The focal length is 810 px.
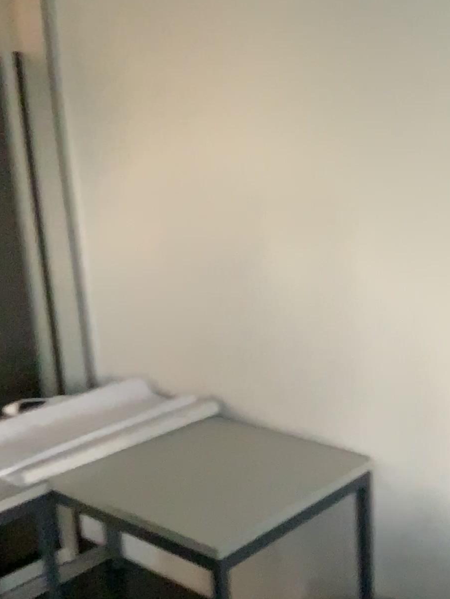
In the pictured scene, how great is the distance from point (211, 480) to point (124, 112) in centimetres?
122

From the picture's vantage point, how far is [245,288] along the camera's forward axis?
7.84 feet

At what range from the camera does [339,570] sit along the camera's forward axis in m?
2.34

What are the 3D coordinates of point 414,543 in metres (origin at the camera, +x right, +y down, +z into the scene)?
(0.51, 0.66, 2.11)

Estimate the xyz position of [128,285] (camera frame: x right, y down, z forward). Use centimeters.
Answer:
(-33, -5, 278)

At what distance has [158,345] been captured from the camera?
2727 mm

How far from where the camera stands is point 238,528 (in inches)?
71.6

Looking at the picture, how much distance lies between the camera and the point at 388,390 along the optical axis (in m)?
2.08

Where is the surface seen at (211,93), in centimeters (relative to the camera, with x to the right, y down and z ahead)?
(-4, -58, 234)

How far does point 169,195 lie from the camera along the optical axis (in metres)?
2.55

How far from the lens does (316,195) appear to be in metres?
2.14

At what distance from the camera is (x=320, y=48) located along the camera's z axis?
2042mm

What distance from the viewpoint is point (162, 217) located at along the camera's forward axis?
2592mm

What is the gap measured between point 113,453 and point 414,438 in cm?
83

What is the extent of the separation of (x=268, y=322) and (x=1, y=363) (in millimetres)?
1160

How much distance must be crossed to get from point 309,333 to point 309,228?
0.29 meters
